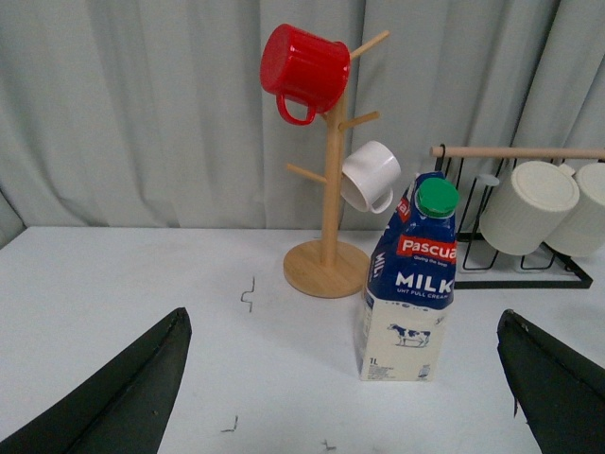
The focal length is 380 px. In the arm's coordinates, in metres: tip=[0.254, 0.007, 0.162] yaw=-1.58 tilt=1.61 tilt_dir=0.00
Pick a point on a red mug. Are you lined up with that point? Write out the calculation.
Red mug: pixel (304, 69)
Spot straight below the gripper: below the image
Error right in the image ~ -0.008 m
Error up in the image ~ 0.305 m
Image right, in the arm's axes = (cos(yaw), sin(yaw)) = (cos(-1.58), sin(-1.58)) = (-0.009, -1.000)
Image up, in the arm's axes = (-sin(yaw), cos(yaw)) = (1.000, -0.009)
Move = error right * image right + error up * image up = -0.008 * (-0.009, -1.000) + 0.305 * (1.000, -0.009) = (0.305, 0.005) m
Target = tip + move = (0.254, 0.007) + (0.305, 0.005) = (0.559, 0.012) m
Length of the move = sqrt(0.305**2 + 0.005**2) = 0.305 m
Lined up (within 0.02 m)? 0.305 >= 0.02, so no
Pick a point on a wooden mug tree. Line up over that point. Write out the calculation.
Wooden mug tree: pixel (329, 266)
Spot straight below the gripper: below the image
Error right in the image ~ 0.037 m
Error up in the image ~ 0.366 m
Image right, in the arm's axes = (cos(yaw), sin(yaw)) = (cos(-1.58), sin(-1.58)) = (-0.009, -1.000)
Image up, in the arm's axes = (-sin(yaw), cos(yaw)) = (1.000, -0.009)
Move = error right * image right + error up * image up = 0.037 * (-0.009, -1.000) + 0.366 * (1.000, -0.009) = (0.366, -0.040) m
Target = tip + move = (0.254, 0.007) + (0.366, -0.040) = (0.620, -0.033) m
Length of the move = sqrt(0.366**2 + (-0.040)**2) = 0.368 m
Lined up before moving (within 0.02 m)? 0.368 >= 0.02, so no
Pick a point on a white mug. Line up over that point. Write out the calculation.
White mug: pixel (371, 176)
Spot straight below the gripper: below the image
Error right in the image ~ 0.079 m
Error up in the image ~ 0.367 m
Image right, in the arm's axes = (cos(yaw), sin(yaw)) = (cos(-1.58), sin(-1.58)) = (-0.009, -1.000)
Image up, in the arm's axes = (-sin(yaw), cos(yaw)) = (1.000, -0.009)
Move = error right * image right + error up * image up = 0.079 * (-0.009, -1.000) + 0.367 * (1.000, -0.009) = (0.366, -0.082) m
Target = tip + move = (0.254, 0.007) + (0.366, -0.082) = (0.620, -0.075) m
Length of the move = sqrt(0.366**2 + (-0.082)**2) = 0.375 m
Lined up before moving (within 0.02 m)? 0.375 >= 0.02, so no
